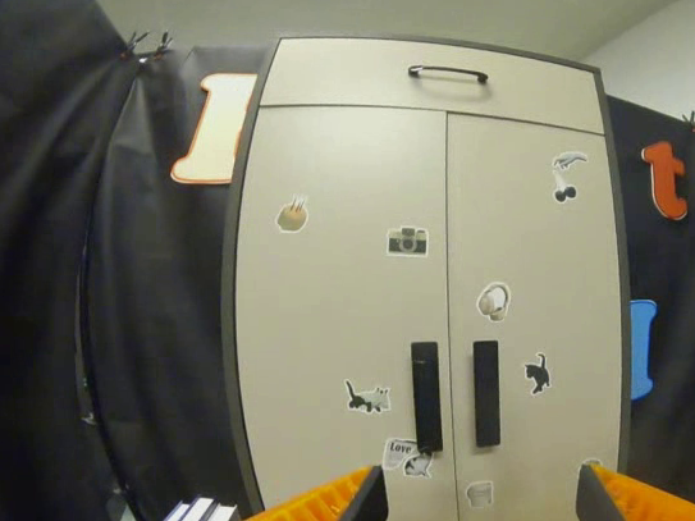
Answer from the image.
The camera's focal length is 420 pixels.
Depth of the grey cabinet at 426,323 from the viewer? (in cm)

44.9 cm.

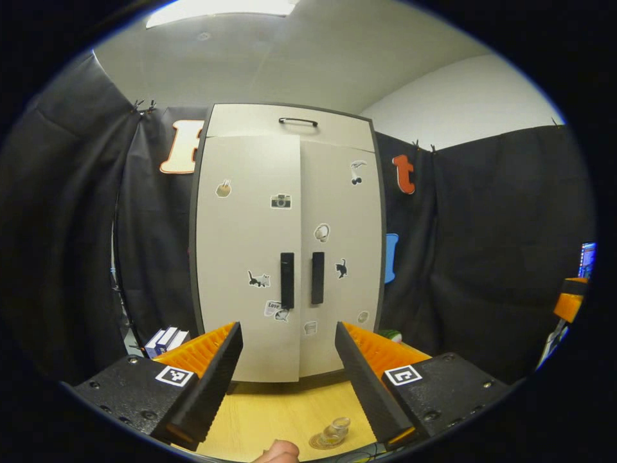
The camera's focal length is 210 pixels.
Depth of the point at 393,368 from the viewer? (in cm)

7.7 cm.

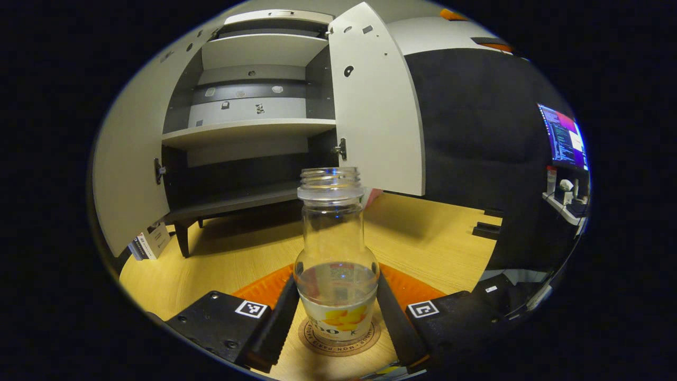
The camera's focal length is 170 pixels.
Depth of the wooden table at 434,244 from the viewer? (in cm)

31.8 cm.

